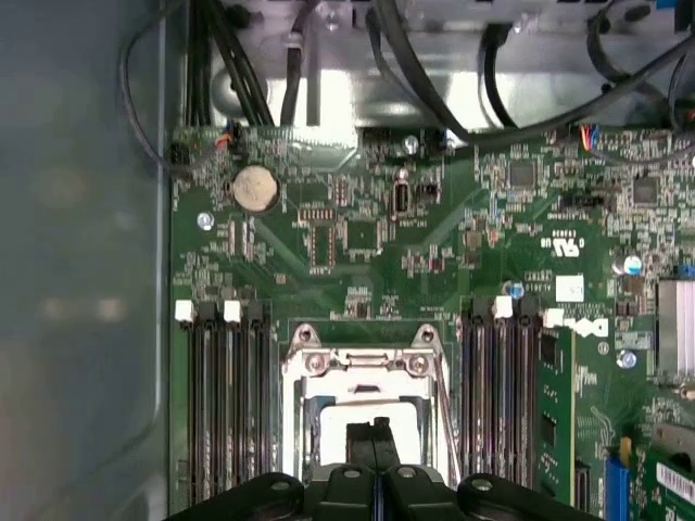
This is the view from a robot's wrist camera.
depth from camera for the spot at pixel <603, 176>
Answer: 19.9 cm.
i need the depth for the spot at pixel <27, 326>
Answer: 11.4 cm.
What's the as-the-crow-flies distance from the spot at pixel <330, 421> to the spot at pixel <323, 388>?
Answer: 1.5 cm.
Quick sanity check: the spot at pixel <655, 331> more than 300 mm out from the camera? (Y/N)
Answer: N.
